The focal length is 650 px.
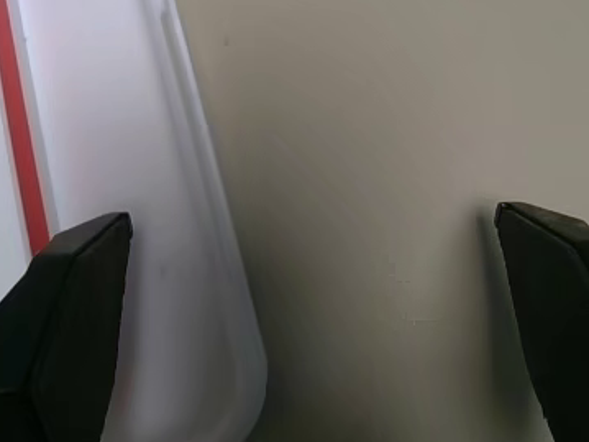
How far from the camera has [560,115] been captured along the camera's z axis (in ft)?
0.425

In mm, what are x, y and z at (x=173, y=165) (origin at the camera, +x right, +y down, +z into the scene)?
(-26, -12, 136)

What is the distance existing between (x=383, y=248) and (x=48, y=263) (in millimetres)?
63

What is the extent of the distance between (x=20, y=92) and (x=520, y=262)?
0.361 feet

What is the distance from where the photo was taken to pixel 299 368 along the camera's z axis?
0.412ft

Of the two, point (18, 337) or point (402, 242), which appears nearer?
point (18, 337)

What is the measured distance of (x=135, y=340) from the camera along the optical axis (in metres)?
0.130

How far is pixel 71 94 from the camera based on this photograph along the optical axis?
0.141 meters

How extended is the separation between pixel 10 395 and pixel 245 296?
0.061m

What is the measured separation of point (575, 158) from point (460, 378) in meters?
0.048

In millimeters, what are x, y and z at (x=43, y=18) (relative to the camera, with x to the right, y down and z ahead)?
(-58, -47, 146)

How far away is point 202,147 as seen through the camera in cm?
13.6

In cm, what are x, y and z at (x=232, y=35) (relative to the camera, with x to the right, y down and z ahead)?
(-1.3, -4.0, 13.8)

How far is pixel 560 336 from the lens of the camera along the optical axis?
98mm

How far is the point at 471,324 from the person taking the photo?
12.4 centimetres

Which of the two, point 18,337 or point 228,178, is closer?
point 18,337

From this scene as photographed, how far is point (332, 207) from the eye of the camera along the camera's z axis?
0.129 meters

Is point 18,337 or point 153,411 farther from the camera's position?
point 153,411

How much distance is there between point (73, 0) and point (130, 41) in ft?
0.059

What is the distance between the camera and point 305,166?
0.131m
